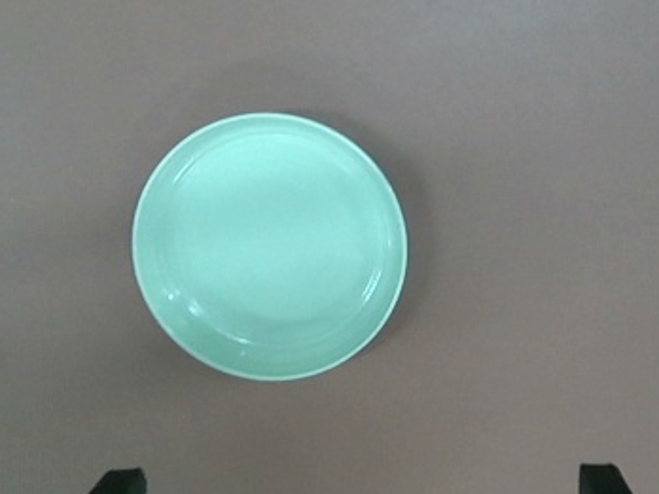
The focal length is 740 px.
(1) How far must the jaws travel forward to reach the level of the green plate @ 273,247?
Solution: It's 39.0 cm.
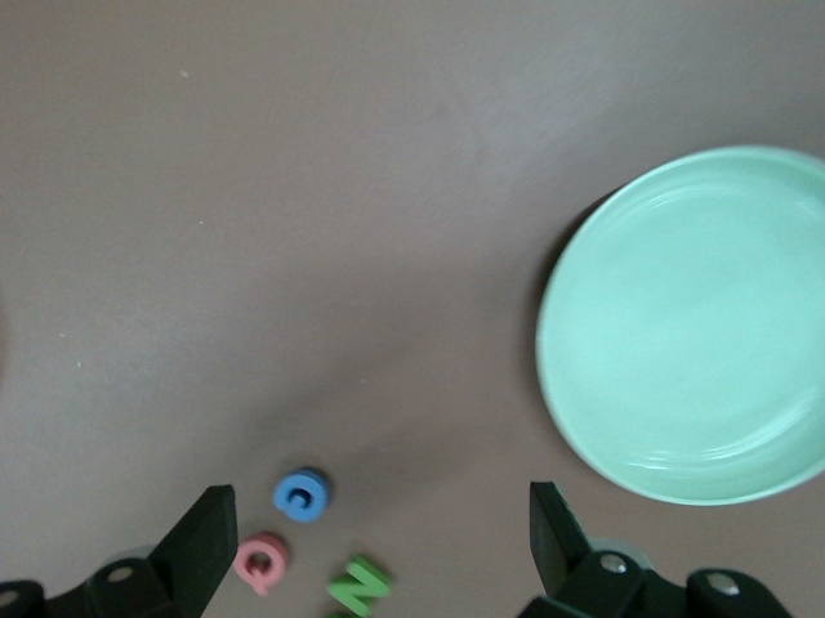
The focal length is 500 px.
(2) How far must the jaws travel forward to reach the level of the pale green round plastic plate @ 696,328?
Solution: It's 13.0 cm.
